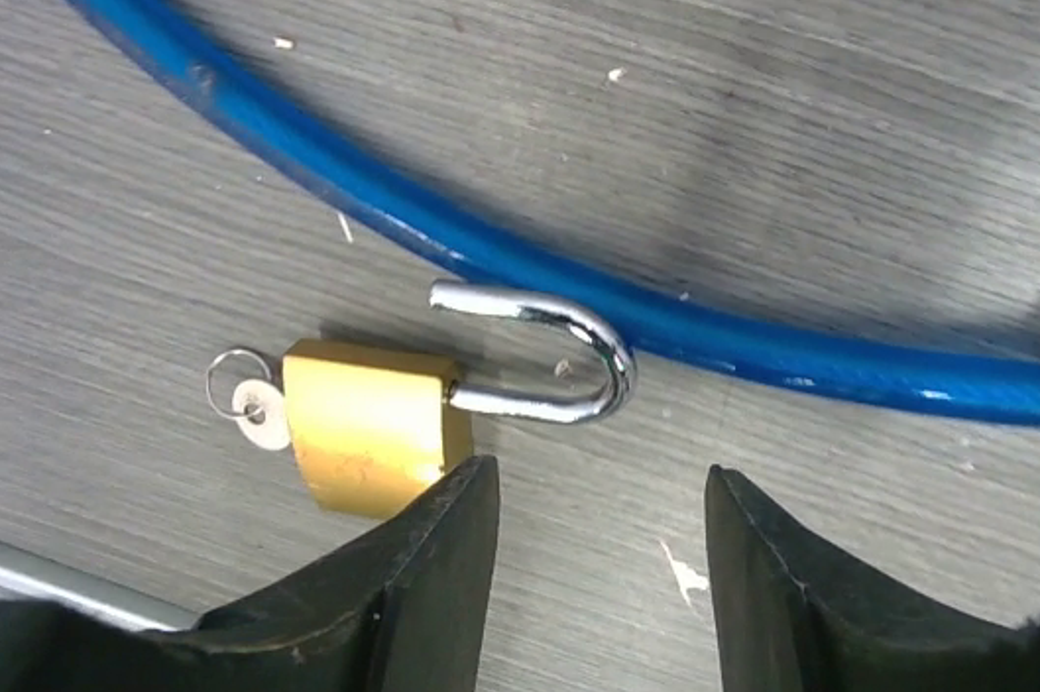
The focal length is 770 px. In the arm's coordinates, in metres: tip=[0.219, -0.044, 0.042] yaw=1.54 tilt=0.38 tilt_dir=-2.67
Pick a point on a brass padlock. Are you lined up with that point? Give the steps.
Brass padlock: at (376, 419)
Where the gripper would land: (620, 411)
Offset right in the image ≈ -0.054 m
Offset up in the image ≈ -0.005 m
Image right, in the arm's axes = (cos(yaw), sin(yaw)) = (cos(1.54), sin(1.54)) = (0.031, 1.000)
Image up, in the arm's axes = (-sin(yaw), cos(yaw)) = (-1.000, 0.031)
Move = offset right · image right + offset up · image up = -0.054 · (0.031, 1.000) + (-0.005) · (-1.000, 0.031) = (0.003, -0.054) m
New position = tip + move = (0.219, -0.044) + (0.003, -0.054) = (0.222, -0.098) m
Length of the move = √(0.003² + (-0.054)²) = 0.054 m
Lined up (within 0.02 m)? 0.054 ≥ 0.02, so no
